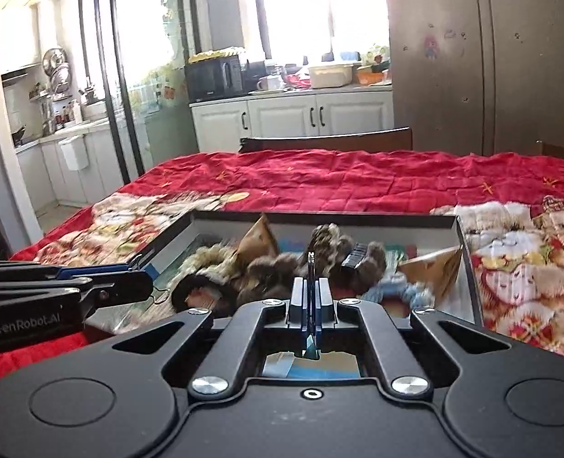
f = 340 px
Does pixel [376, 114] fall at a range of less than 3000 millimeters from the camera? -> Yes
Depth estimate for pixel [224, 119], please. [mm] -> Along the camera's viewing axis, pixel [224, 119] is 2101 millimeters out.
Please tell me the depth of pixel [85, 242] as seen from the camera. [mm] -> The camera sees pixel [85, 242] at a depth of 475 millimeters.
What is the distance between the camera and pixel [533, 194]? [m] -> Seen from the camera, pixel [533, 194] lies at a depth of 0.386 meters.
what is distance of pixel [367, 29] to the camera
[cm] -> The distance between the lens and pixel [367, 29] is 186.7 centimeters.
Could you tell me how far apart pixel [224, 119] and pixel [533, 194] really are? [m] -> In the real scene, pixel [224, 119] and pixel [533, 194] are separated by 1.976 meters, point to point.
